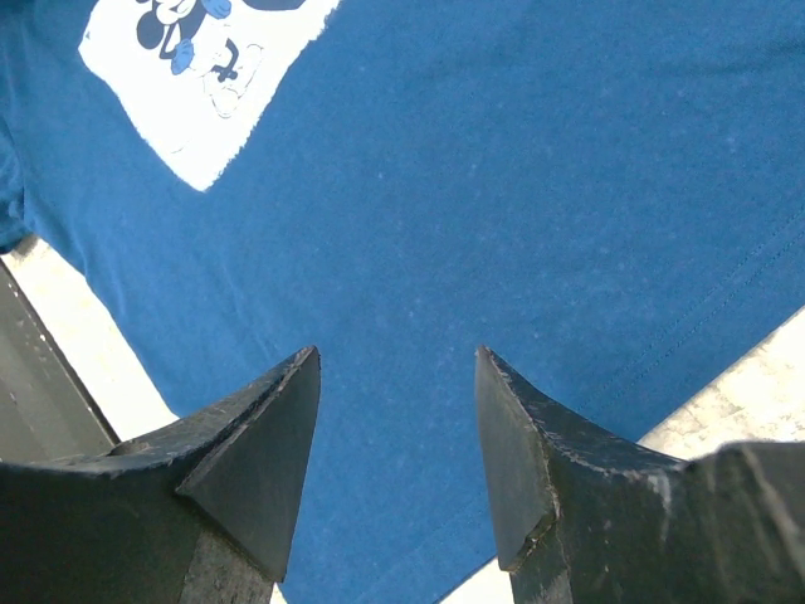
### Tell me whether the sleeve is left or right of the end effector.
left

### How far in front of the end effector tip, along its axis, is the sleeve (centimetres)?
21.1

### In the direction the fingers point, how far is the t-shirt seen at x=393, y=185 ahead of the jaws (centimetres)?
12.9

### Does the direction the gripper faces take it within 5 centimetres of the t-shirt? Answer yes or no.
yes

